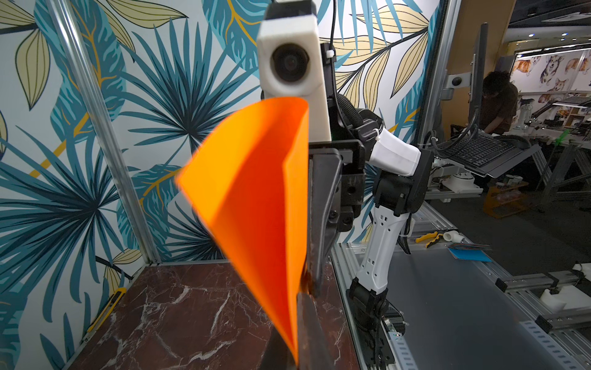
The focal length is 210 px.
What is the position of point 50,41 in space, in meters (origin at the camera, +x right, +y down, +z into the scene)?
(-0.620, -0.339, 0.522)

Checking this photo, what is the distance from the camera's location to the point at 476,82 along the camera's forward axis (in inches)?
21.60

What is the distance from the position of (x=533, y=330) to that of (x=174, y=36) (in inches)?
48.59

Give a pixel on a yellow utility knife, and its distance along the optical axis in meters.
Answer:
(106,306), 0.647 meters

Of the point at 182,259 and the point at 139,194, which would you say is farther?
the point at 182,259

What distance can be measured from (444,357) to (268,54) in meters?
0.721

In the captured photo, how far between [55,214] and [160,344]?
414 mm

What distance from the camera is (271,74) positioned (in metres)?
0.116

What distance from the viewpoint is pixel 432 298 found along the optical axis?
64.4 cm

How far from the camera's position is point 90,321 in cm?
59.7

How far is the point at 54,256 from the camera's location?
519 mm

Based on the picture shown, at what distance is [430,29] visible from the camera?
1.971 ft

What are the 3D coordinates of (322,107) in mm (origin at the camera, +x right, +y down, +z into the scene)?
(18, -48, 137)

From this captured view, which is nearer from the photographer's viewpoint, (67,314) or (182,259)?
(67,314)

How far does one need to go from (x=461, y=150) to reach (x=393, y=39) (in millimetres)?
385

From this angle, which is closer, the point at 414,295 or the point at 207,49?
the point at 207,49

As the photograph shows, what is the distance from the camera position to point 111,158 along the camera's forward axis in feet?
2.215

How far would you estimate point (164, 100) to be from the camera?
2.078 feet
